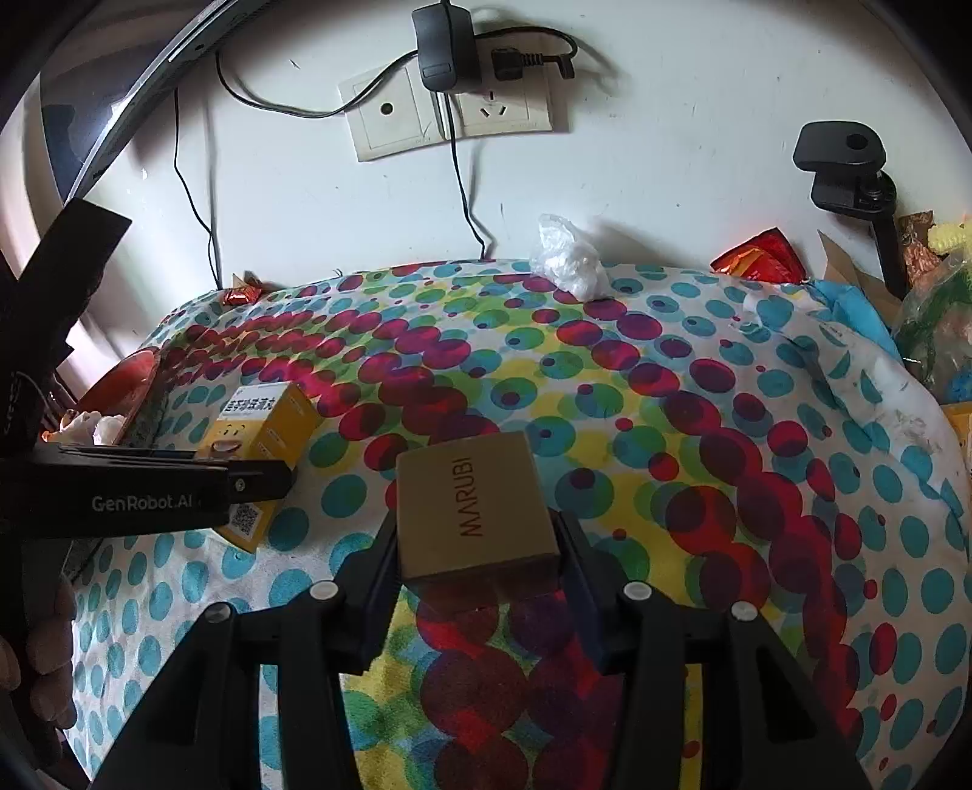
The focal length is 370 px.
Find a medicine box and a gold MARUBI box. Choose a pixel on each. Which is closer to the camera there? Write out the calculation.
Medicine box: at (266, 426), depth ~ 15.7 cm
Gold MARUBI box: at (470, 502), depth ~ 10.2 cm
Comparison: 10.2 < 15.7
Closer: gold MARUBI box
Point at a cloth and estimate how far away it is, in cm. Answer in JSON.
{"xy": [699, 426], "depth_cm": 15.4}
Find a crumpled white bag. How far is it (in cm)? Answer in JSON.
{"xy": [568, 256], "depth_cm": 22.7}
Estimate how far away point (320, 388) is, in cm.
22.6
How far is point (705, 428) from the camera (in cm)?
15.3
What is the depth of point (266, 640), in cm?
6.2
